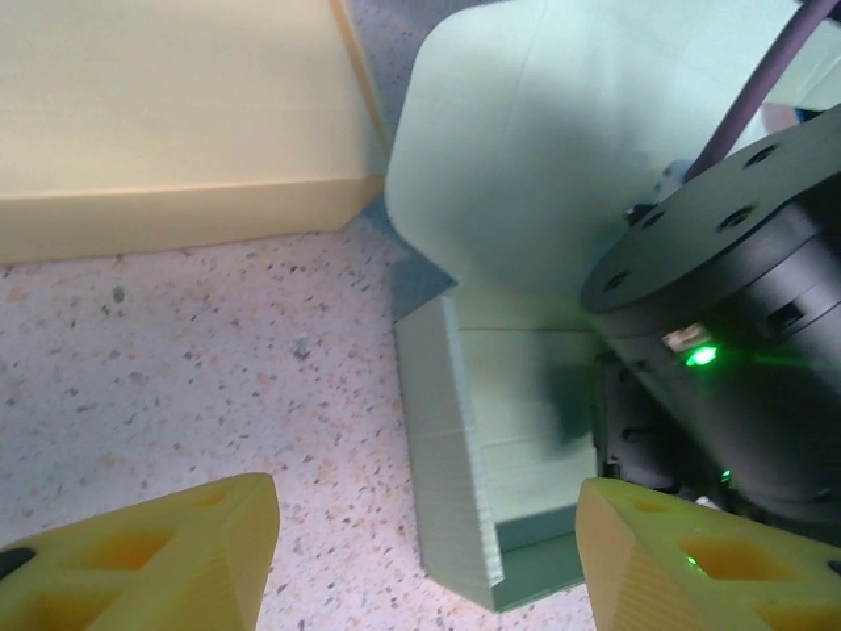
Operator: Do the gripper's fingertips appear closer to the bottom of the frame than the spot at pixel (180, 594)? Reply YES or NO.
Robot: NO
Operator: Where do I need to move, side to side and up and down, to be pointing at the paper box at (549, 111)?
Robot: 0.041 meters to the right / 0.055 meters up
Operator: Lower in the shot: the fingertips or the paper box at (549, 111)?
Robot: the fingertips
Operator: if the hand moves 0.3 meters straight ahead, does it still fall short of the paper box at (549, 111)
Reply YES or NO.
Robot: NO
